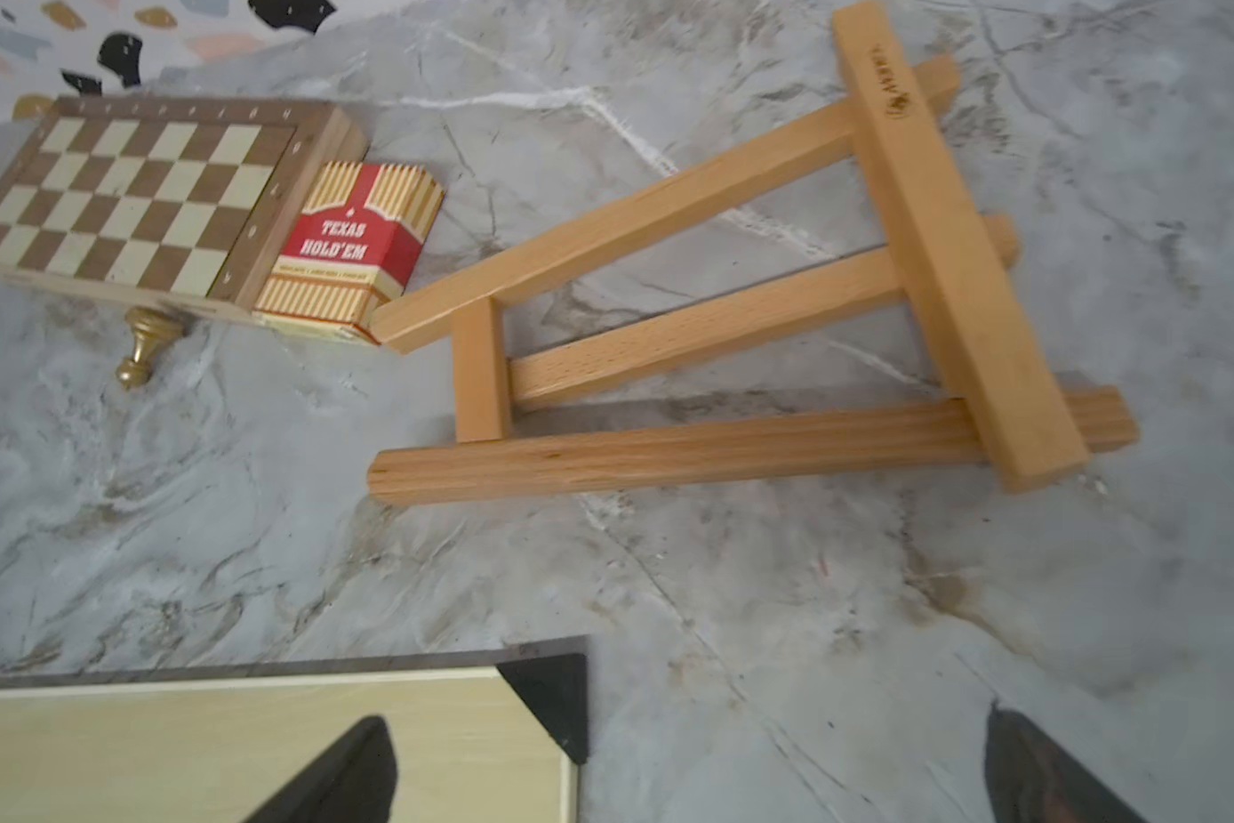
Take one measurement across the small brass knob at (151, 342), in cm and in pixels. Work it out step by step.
Actual size ~ 3.8 cm
Opposite edges: (145, 382), (157, 310)
Apparent size = sqrt((157 - 145)**2 + (382 - 310)**2) = 73 px
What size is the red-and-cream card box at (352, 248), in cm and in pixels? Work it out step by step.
Actual size ~ 9.4 cm
Opposite edges: (311, 335), (392, 165)
Apparent size = sqrt((392 - 311)**2 + (335 - 165)**2) = 188 px
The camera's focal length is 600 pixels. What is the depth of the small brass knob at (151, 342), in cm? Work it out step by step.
Depth = focal length * actual size / apparent size = 600 * 3.8 / 73 = 31.2 cm
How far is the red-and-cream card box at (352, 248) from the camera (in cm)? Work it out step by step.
Depth = focal length * actual size / apparent size = 600 * 9.4 / 188 = 30.0 cm
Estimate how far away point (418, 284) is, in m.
0.31
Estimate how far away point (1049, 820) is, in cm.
8.0
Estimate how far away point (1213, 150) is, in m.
0.24
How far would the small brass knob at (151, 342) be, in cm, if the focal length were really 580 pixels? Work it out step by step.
Depth = focal length * actual size / apparent size = 580 * 3.8 / 73 = 30.2 cm
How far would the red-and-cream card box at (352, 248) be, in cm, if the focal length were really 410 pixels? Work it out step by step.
Depth = focal length * actual size / apparent size = 410 * 9.4 / 188 = 20.5 cm
